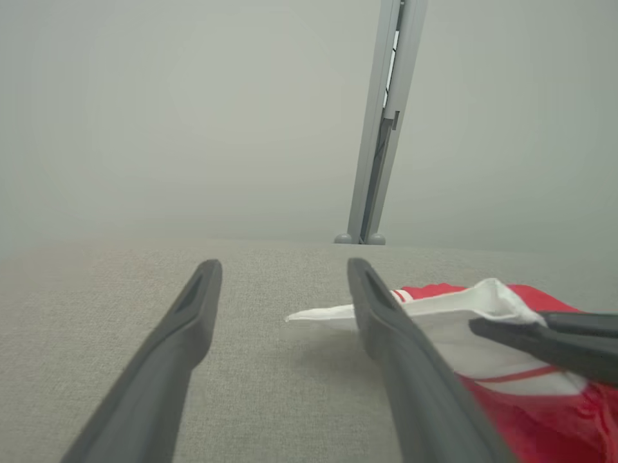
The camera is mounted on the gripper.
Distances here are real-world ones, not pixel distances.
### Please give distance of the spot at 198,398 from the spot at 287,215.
0.534 m or so.

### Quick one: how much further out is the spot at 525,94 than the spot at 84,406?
0.424 m, approximately.

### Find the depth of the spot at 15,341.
That's 0.231 m.

